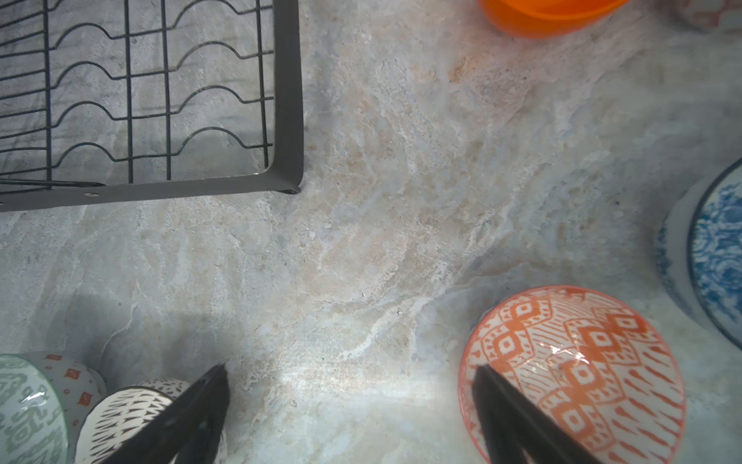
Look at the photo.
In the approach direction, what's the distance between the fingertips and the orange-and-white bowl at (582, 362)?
roughly 6.0 centimeters
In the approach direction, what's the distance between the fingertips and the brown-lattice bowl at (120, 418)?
roughly 6.5 centimeters
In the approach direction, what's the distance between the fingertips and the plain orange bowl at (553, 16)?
roughly 12.9 centimeters
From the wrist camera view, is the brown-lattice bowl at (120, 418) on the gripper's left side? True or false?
true
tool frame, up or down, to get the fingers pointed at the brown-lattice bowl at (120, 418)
down
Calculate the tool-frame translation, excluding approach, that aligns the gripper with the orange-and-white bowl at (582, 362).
right 16.4 centimeters, down 6.9 centimeters
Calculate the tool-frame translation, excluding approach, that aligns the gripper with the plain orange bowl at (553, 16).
right 12.3 centimeters, up 12.6 centimeters
